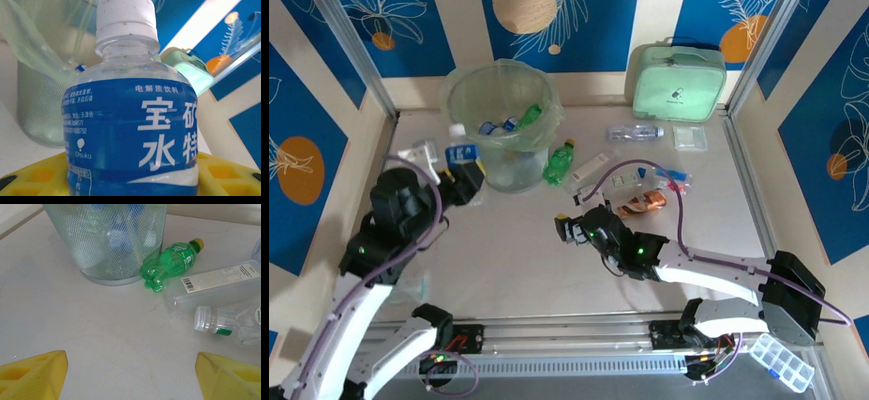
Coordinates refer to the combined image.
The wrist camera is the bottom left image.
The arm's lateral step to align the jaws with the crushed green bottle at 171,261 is 7.5 centimetres right.
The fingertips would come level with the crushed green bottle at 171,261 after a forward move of 23.5 centimetres.
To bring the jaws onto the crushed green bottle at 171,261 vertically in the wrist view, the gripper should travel 0.6 centimetres up.
